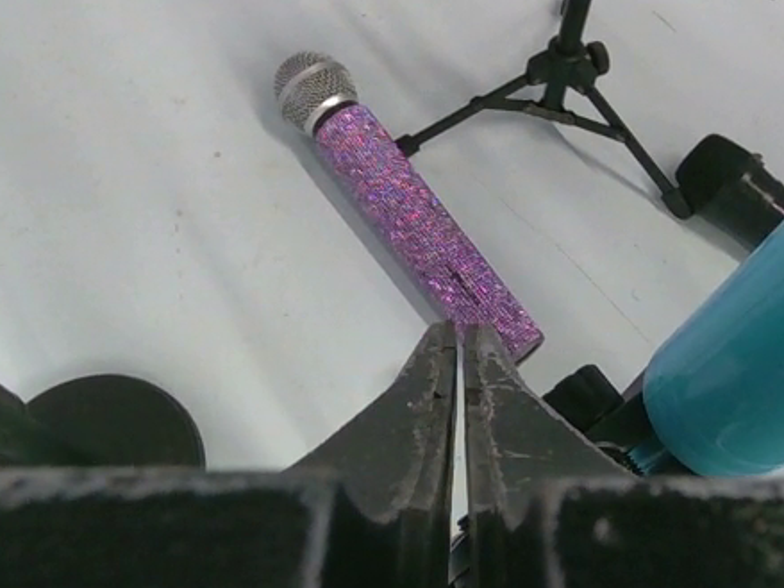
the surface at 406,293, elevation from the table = 0.00 metres
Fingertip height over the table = 0.28 metres
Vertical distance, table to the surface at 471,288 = 0.04 metres
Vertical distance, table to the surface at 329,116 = 0.04 metres
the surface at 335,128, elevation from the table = 0.04 metres
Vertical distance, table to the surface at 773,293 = 0.31 metres
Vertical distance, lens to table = 0.42 metres
